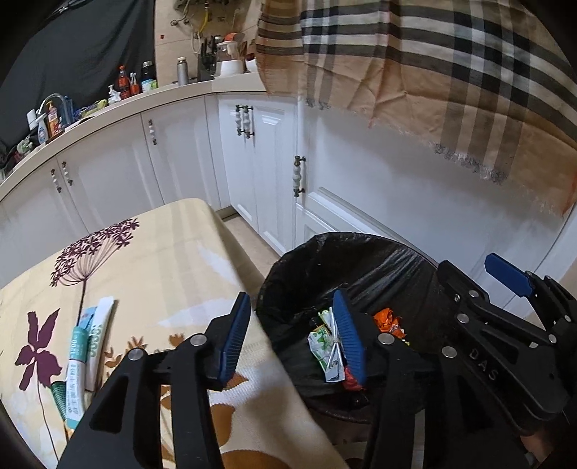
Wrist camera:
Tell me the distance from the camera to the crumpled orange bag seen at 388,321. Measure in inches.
Roughly 11.6 inches.
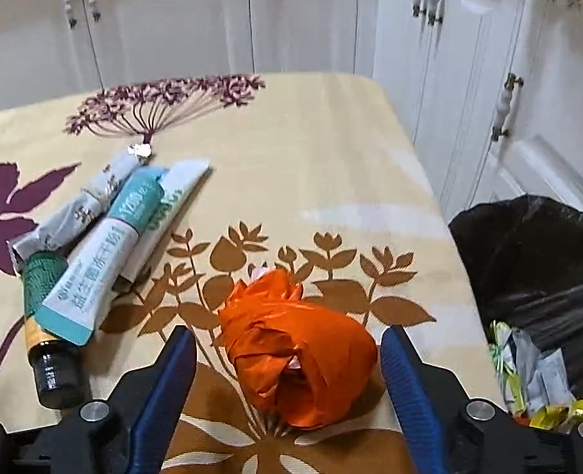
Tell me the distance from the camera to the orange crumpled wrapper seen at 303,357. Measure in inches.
Roughly 3.8 inches.
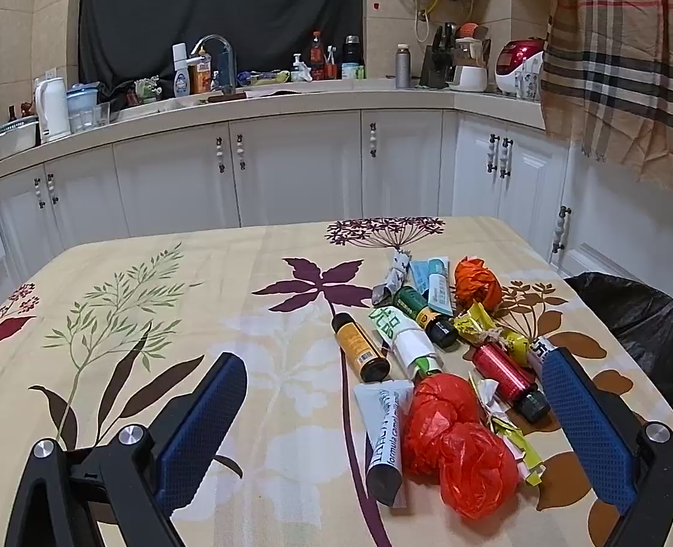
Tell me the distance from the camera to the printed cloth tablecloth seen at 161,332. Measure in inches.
Roughly 13.1 inches.
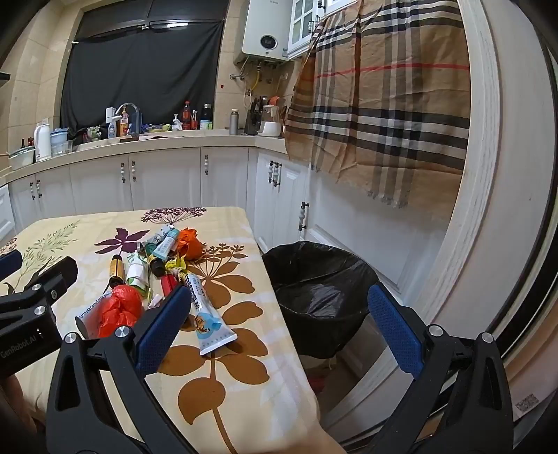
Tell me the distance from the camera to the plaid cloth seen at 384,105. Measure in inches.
Roughly 14.9 inches.
